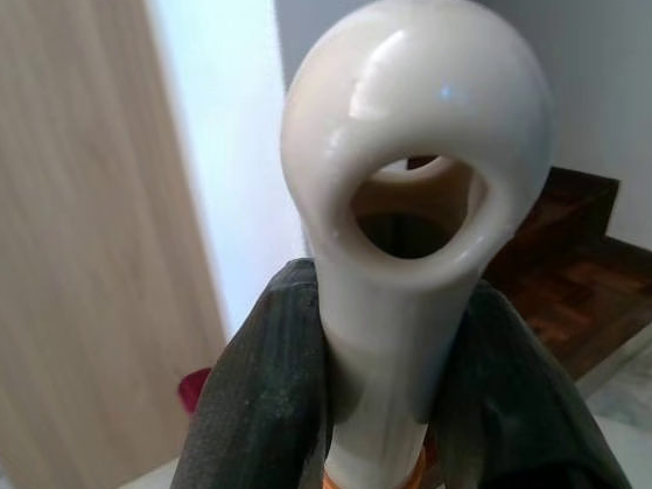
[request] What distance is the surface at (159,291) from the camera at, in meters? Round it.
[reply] 0.90 meters
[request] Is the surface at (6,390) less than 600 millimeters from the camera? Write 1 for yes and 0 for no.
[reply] 0
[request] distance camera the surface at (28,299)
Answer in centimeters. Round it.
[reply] 82 centimeters
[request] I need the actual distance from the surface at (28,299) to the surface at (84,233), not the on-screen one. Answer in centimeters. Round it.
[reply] 15 centimeters
